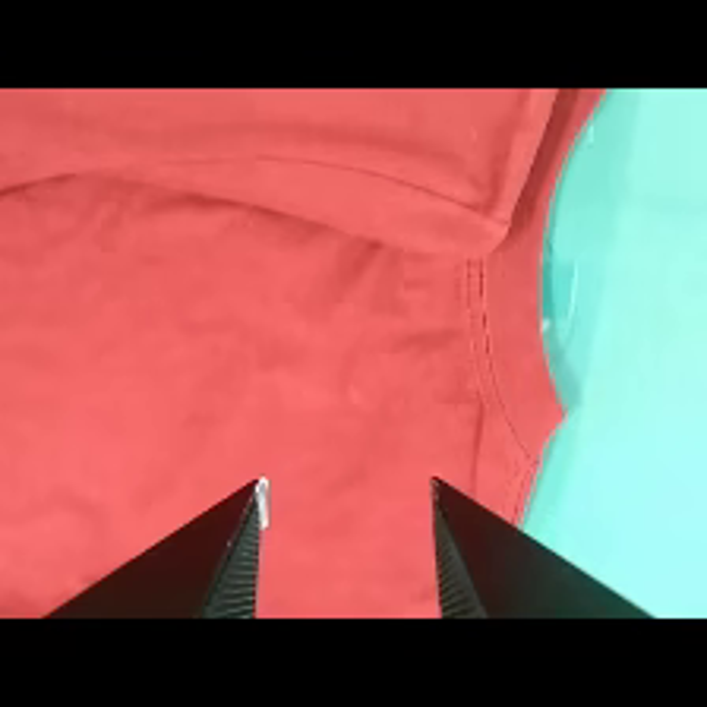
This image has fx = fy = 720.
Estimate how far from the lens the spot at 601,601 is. 4.1 inches
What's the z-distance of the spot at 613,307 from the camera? 12.7 inches
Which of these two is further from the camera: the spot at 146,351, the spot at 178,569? The spot at 146,351
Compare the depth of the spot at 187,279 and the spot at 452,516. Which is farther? The spot at 187,279
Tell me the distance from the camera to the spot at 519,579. 4.4 inches
